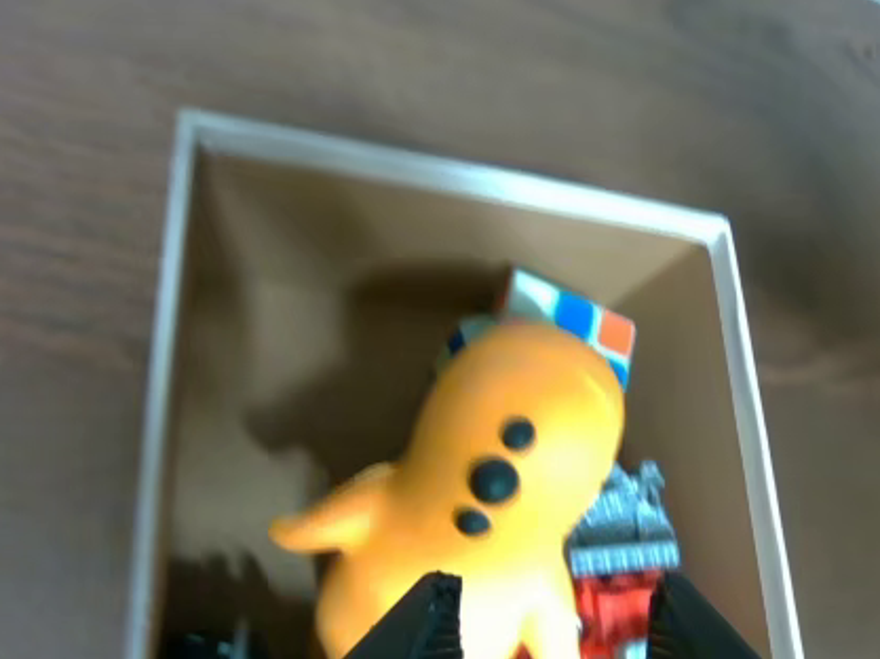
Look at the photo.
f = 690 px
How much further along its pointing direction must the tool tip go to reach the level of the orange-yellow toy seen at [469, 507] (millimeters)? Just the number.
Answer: 82
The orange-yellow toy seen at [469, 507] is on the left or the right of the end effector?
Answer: left
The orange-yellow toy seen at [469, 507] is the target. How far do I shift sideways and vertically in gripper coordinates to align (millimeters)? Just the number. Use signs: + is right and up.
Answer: -19, -46
